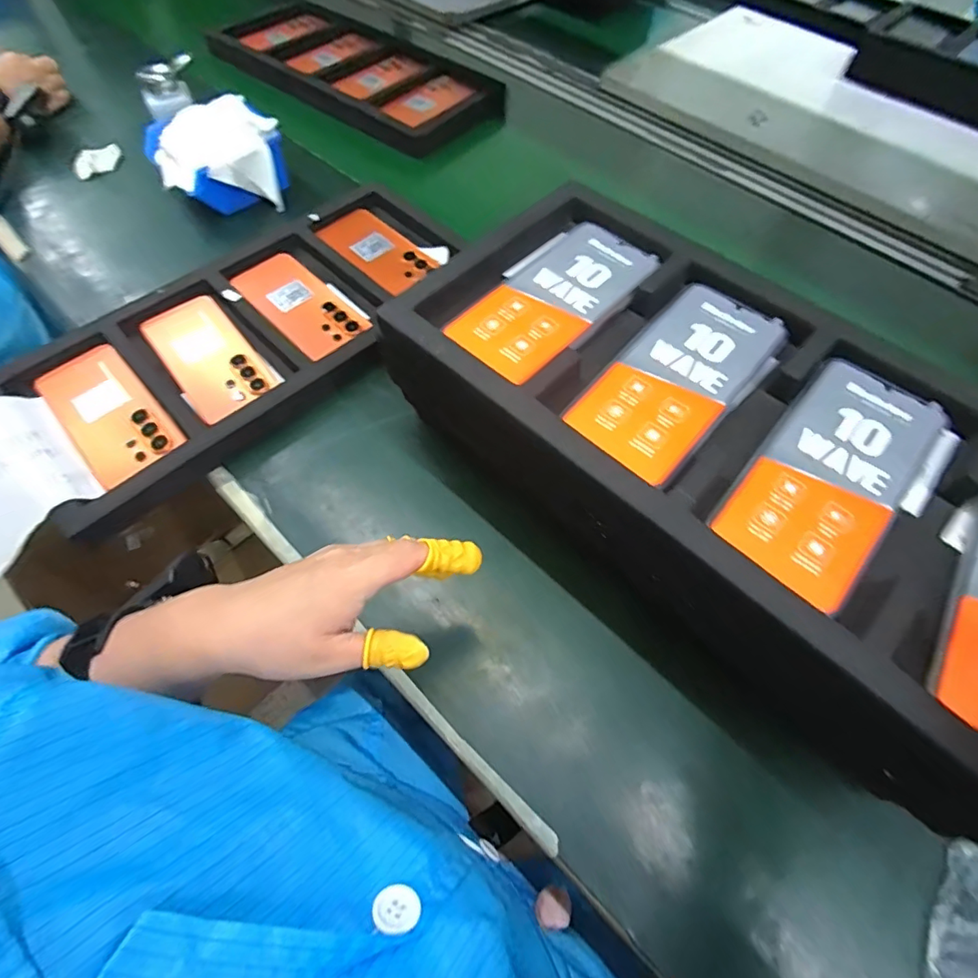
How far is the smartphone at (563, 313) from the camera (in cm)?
38.0
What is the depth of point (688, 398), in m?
0.34
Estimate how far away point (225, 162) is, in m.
0.61
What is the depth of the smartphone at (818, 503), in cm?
30.2
